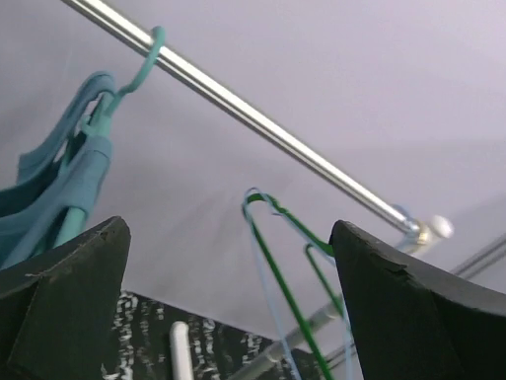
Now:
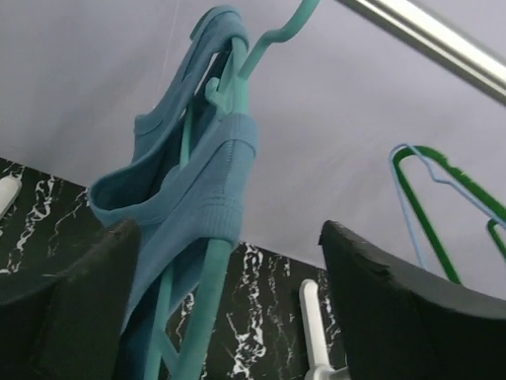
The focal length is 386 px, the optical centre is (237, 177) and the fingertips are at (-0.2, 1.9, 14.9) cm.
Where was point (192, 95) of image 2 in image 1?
[72, 130]
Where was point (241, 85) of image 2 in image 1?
[105, 120]
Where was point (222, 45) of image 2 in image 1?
[96, 96]
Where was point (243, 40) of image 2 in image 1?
[111, 93]
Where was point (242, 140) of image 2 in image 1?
[99, 151]
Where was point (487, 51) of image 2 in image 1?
[277, 124]
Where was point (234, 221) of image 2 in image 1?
[88, 198]
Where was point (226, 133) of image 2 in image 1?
[89, 146]
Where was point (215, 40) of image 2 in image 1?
[91, 93]
